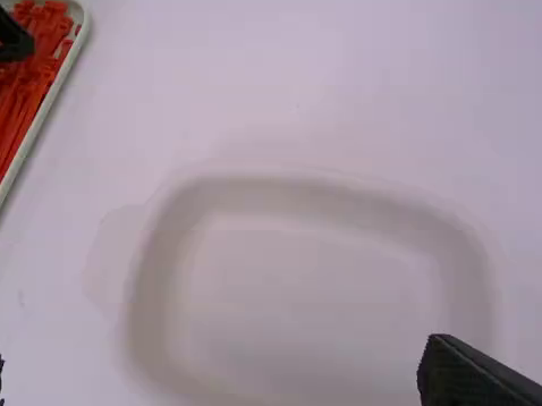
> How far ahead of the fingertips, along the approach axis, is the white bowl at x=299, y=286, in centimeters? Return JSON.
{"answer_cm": 14.5}
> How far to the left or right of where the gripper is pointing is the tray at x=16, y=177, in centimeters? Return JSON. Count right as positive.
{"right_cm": -14.5}
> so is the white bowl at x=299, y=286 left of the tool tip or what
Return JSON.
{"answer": false}
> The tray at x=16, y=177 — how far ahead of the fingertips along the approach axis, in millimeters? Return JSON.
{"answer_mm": 232}
